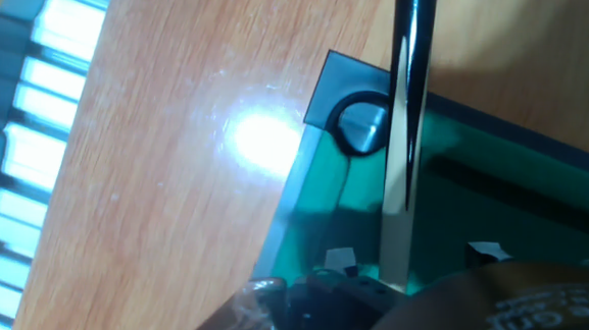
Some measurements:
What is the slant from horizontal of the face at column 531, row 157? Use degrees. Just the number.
2
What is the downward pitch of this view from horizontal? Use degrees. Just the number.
82
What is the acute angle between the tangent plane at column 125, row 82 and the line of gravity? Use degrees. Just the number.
90
